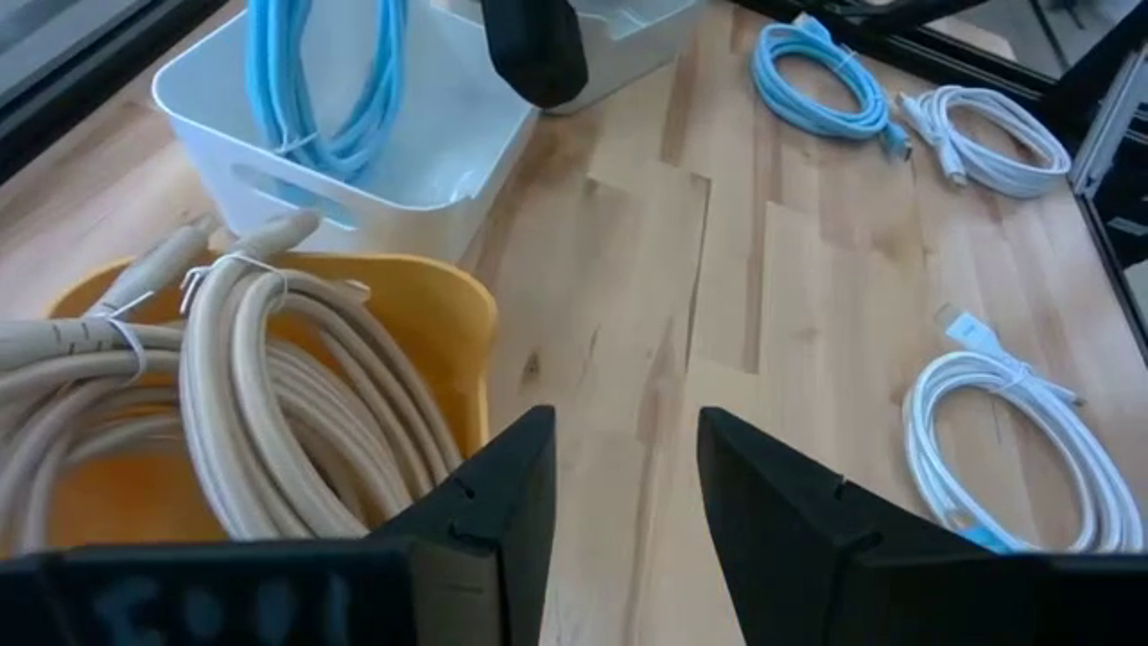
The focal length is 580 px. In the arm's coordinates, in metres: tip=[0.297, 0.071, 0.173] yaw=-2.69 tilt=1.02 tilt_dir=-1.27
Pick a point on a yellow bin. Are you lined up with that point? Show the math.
Yellow bin: at (463, 332)
Going straight down, the gripper lands at: (511, 619)
Offset right in the image: about -0.036 m
Offset up in the image: about 0.094 m
Image right, in the arm's axes = (cos(yaw), sin(yaw)) = (cos(-2.69), sin(-2.69)) = (-0.900, -0.436)
Image up, in the arm's axes = (-sin(yaw), cos(yaw)) = (0.436, -0.900)
Move = offset right * image right + offset up * image up = -0.036 * (-0.900, -0.436) + 0.094 * (0.436, -0.900) = (0.073, -0.069) m
Goal = tip + move = (0.297, 0.071) + (0.073, -0.069) = (0.370, 0.002) m
Length of the move = sqrt(0.073^2 + (-0.069)^2) = 0.100 m
Lined up (within 0.02 m)? 0.100 >= 0.02, so no
